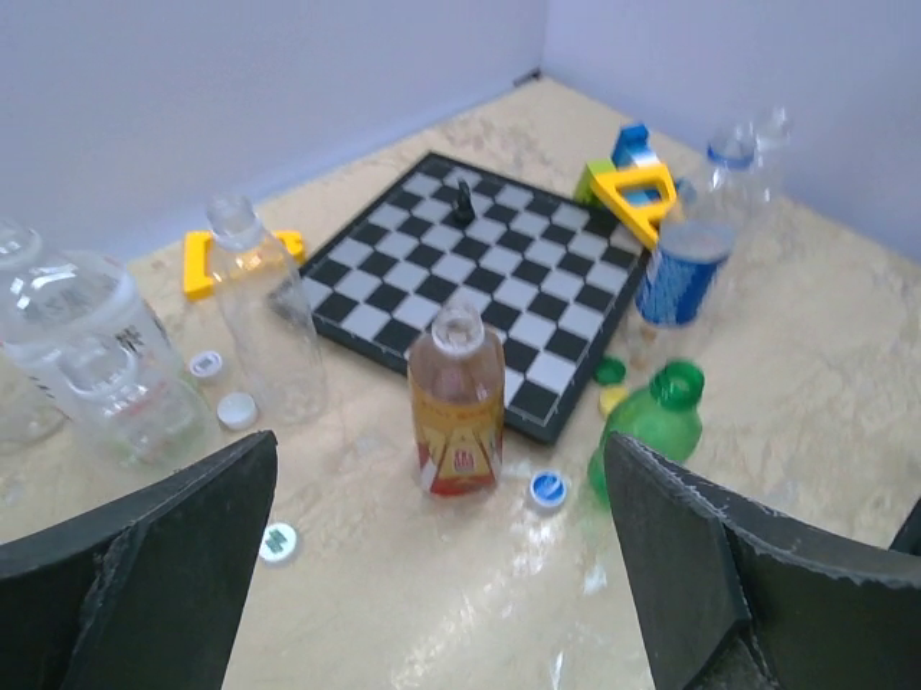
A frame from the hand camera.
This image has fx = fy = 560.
Q1. If we keep only the pixel columns to the right of the green bottle seen at (x=656, y=416)'s center, is the white cap seen at (x=238, y=413)'s center kept?
A1. No

Q2. If the camera image were flipped horizontally, on which side of the white cap seen at (x=238, y=413) would the amber-brown plastic bottle seen at (x=455, y=360) appear, right or left?
A2. Left

Q3. If a tape measure were stretched from the amber-brown plastic bottle seen at (x=455, y=360) to the green bottle seen at (x=656, y=416), which way would it unroll in the image, left or right?
A3. Right

Q4. Of two statements, 'the green cap seen at (x=677, y=387) is left of the centre' and 'the green cap seen at (x=677, y=387) is right of the centre', which is false, the first or the second?
A4. The first

